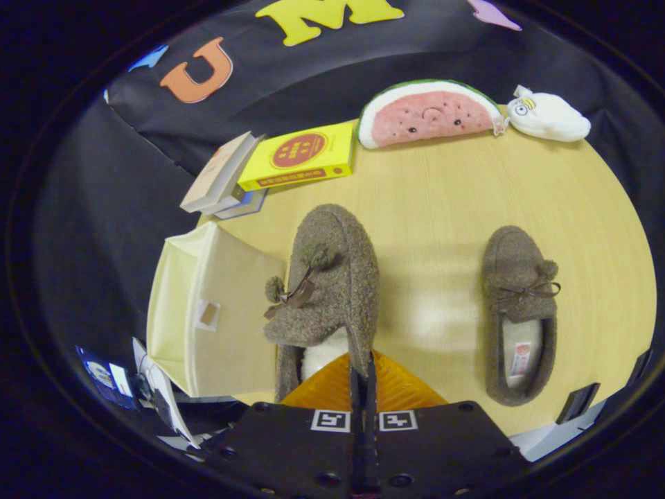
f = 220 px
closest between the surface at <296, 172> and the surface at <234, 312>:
the surface at <234, 312>
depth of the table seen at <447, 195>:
0.319 m
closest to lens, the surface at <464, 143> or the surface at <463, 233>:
the surface at <463, 233>
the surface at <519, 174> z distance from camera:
0.267 m
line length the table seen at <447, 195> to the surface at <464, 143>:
0.172 m
